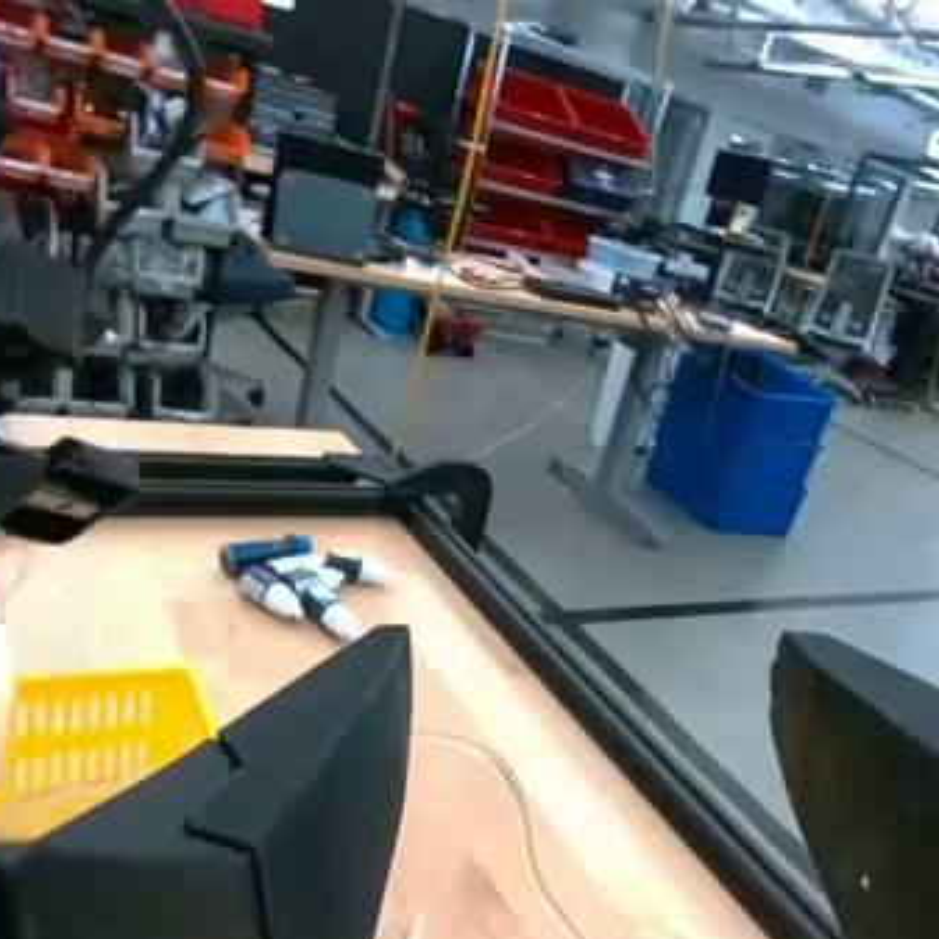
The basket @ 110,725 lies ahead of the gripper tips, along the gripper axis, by 231 mm.
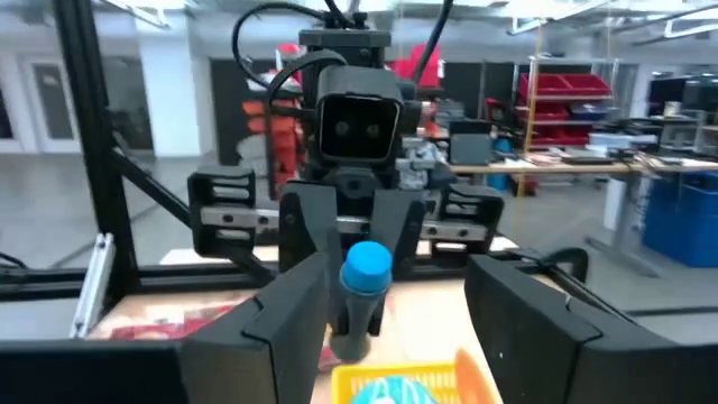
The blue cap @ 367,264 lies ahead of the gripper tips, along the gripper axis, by 12 mm.
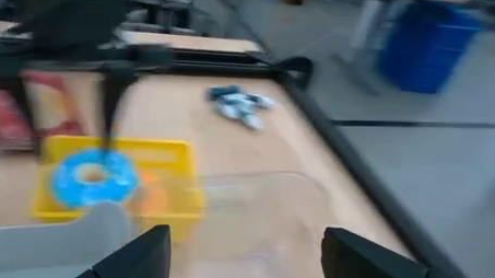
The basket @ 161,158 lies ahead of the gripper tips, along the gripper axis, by 284 mm.
